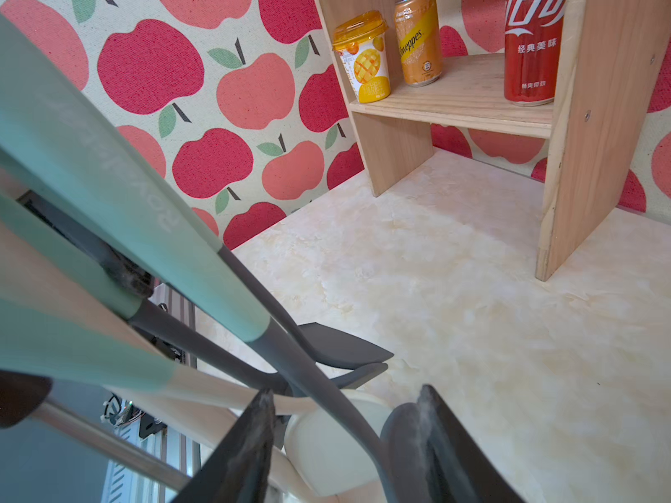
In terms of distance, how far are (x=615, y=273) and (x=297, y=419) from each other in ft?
1.43

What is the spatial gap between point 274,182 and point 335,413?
711mm

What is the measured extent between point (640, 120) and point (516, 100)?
0.20 meters

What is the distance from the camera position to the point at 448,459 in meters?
0.07

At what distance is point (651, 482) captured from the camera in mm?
239

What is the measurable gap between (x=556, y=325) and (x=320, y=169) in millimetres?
640

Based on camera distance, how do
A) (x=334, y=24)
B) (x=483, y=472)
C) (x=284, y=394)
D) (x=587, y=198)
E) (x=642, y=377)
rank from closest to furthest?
1. (x=483, y=472)
2. (x=284, y=394)
3. (x=642, y=377)
4. (x=587, y=198)
5. (x=334, y=24)

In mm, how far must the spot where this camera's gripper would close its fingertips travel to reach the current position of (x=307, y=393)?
21

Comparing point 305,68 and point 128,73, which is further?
point 305,68

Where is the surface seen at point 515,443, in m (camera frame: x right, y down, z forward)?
(0.184, 0.182, 0.289)

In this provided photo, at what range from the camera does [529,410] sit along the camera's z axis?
0.30 metres

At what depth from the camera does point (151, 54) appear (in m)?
0.55

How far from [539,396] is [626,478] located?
0.08 m

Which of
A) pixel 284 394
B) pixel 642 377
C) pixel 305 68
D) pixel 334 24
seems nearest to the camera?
pixel 284 394

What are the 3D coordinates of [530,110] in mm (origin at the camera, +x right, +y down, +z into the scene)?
(213, -144, 298)

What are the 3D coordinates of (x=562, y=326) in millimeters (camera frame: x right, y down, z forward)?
(281, 86, 344)

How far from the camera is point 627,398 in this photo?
0.28 meters

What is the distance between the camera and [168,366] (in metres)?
0.10

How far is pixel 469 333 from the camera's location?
0.38 metres

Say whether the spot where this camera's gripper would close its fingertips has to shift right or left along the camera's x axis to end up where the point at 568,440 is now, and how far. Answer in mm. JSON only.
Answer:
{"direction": "right", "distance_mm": 225}

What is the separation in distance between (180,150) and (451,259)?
2.031 ft

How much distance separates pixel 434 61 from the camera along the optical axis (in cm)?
43.9

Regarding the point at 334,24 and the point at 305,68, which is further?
the point at 305,68

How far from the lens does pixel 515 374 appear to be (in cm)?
32.9

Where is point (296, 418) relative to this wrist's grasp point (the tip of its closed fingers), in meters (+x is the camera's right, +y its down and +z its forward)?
(-0.030, 0.059, 0.101)

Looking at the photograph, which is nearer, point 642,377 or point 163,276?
point 163,276

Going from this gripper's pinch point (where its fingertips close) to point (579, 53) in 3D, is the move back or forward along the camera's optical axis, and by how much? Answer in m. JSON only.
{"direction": "forward", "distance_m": 0.124}
